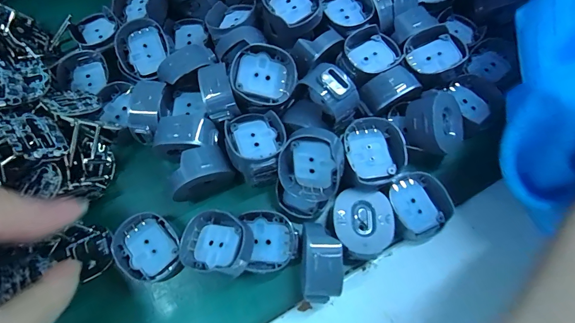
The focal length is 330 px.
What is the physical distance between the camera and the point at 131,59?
0.157m

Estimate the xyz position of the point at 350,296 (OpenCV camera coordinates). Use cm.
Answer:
(2.6, 5.7, 14.1)

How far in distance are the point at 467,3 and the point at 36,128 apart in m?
0.222

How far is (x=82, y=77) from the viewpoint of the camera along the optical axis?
0.163 meters

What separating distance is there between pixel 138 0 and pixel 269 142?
0.108 m

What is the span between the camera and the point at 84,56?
0.164 meters

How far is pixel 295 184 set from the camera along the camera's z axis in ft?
0.468

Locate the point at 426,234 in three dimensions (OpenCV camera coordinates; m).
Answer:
(0.060, 0.032, 0.147)

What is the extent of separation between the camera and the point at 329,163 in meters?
0.132

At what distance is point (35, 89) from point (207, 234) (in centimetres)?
10.1

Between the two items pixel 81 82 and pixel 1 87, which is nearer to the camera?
pixel 1 87

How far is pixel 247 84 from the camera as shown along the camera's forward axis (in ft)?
0.462

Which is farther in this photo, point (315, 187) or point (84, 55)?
point (84, 55)

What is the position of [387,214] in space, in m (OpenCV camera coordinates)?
(0.041, 0.022, 0.139)

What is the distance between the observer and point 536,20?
133 mm

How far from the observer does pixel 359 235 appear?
0.446 ft

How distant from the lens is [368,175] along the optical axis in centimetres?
13.9

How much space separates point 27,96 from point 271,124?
10.8 cm

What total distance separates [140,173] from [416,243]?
0.432 ft

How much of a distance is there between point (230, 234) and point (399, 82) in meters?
0.099
